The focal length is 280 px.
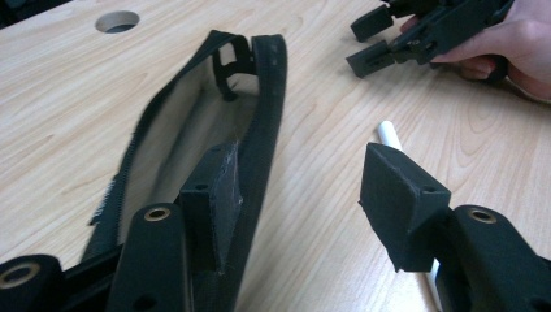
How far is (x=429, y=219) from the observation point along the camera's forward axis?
73 mm

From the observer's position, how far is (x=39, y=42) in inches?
11.95

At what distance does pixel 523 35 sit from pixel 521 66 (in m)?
0.029

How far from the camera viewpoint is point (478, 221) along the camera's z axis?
66 mm

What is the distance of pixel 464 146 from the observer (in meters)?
0.237

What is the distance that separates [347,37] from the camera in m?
0.326

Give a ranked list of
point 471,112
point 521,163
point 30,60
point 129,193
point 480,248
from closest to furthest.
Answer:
1. point 480,248
2. point 129,193
3. point 521,163
4. point 471,112
5. point 30,60

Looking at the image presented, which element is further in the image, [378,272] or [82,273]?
[378,272]

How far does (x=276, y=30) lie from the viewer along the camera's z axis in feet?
1.077

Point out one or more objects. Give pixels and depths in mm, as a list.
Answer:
- case [195, 129]: 238 mm
- white pen [387, 133]: 231 mm

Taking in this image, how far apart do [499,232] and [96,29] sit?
39.9 centimetres

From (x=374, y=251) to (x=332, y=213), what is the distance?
1.43 inches

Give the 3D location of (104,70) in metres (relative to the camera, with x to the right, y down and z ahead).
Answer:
(-0.170, -0.085, 0.279)

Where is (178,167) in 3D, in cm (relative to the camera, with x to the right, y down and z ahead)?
(-7.4, 0.8, 21.5)

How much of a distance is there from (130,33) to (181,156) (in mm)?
193

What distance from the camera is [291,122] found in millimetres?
245

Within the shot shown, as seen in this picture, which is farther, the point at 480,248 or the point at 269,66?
the point at 269,66

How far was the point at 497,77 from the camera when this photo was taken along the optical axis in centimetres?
26.8
